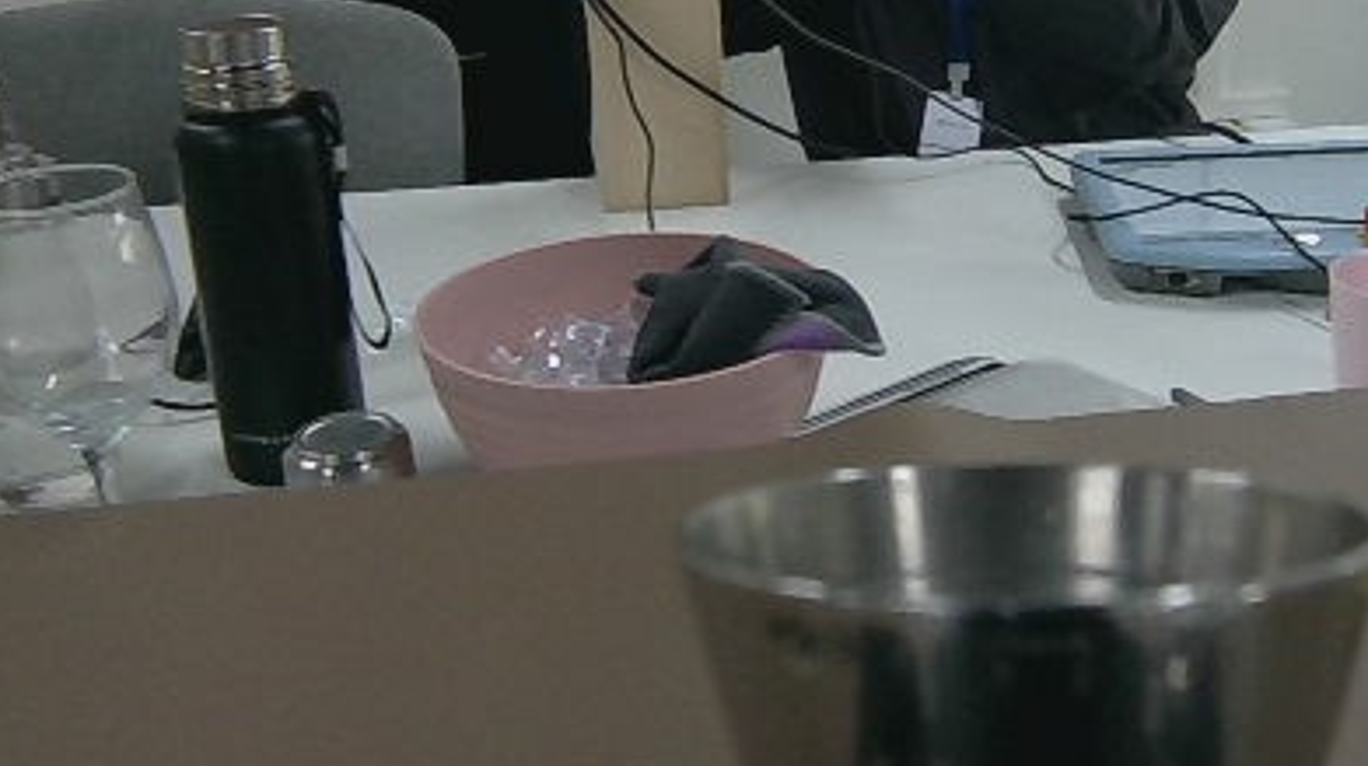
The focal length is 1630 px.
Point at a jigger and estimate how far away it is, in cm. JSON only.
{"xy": [1030, 694], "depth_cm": 9.2}
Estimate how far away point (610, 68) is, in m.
1.16
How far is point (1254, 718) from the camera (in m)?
0.10
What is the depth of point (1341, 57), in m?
2.80
